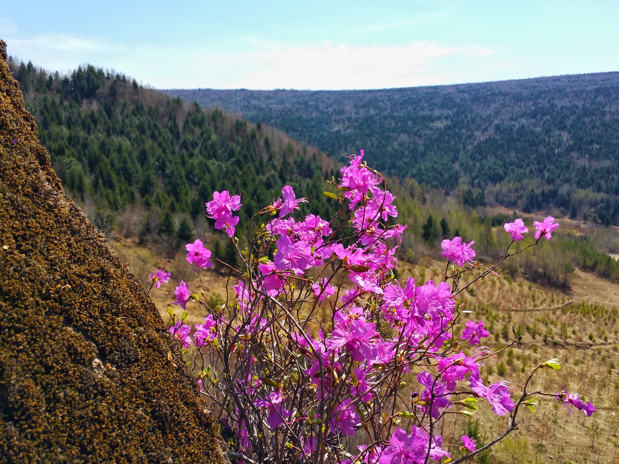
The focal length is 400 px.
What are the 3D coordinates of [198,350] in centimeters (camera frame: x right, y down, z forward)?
(-60, 64, 217)

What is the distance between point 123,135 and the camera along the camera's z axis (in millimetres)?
40344

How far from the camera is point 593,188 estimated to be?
78.4 meters

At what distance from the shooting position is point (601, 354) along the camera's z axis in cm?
1562

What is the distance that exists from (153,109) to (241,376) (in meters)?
51.4

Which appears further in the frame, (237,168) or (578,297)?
(237,168)

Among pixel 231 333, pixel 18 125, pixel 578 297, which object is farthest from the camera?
pixel 578 297

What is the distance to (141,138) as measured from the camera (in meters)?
39.0

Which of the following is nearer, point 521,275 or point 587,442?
point 587,442

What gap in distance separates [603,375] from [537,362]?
192 centimetres

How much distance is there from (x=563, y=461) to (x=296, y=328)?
8929 millimetres

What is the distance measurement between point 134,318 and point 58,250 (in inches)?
11.0

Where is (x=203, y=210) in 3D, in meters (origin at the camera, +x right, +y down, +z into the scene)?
(-6.75, -1.39, 25.59)

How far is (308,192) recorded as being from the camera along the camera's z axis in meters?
34.8

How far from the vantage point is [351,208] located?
1.59m

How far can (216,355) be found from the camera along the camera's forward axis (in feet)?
18.2

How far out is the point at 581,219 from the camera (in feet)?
233

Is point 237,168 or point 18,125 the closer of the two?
point 18,125

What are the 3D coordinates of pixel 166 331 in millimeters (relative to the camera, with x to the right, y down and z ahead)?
(-465, 323, 1299)

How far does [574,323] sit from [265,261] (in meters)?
23.1

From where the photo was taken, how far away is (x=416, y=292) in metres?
1.20

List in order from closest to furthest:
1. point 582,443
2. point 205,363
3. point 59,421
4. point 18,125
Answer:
point 59,421 → point 18,125 → point 205,363 → point 582,443

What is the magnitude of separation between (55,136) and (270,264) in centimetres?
3801
